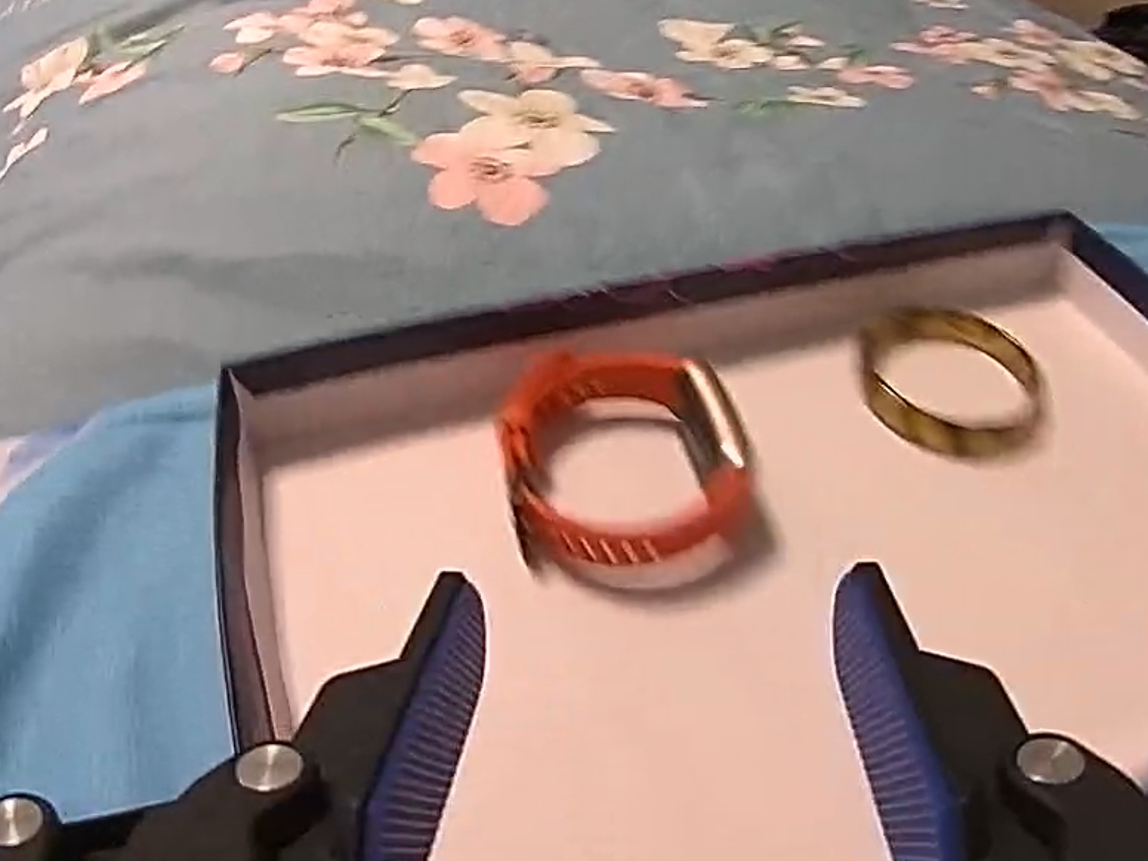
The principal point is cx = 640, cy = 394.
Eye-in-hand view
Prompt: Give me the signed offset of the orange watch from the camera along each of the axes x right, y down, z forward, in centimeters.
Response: [-2.4, 0.7, 25.1]

